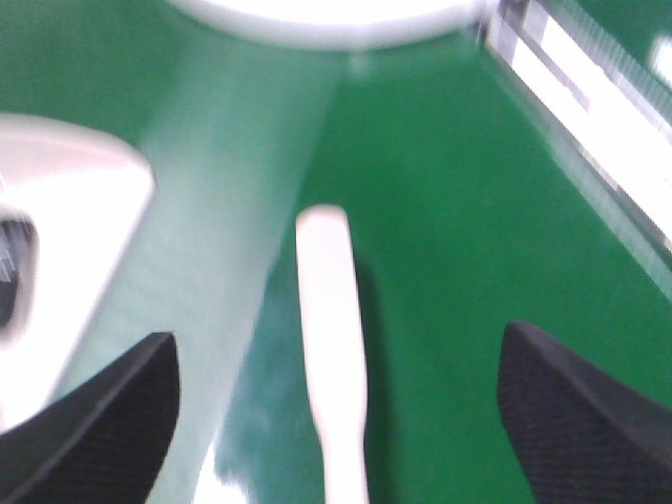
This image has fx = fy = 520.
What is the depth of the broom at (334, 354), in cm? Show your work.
Physical size: about 3.7 cm
Edges: (305, 357), (363, 352)
Apparent size = sqrt((363 - 305)^2 + (357 - 352)^2) = 58 px
Depth = focal length * physical size / apparent size = 520 * 3.7 / 58 = 33.2 cm
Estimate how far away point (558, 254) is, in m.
0.415
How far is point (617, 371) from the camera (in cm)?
36.9
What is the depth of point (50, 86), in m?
0.523
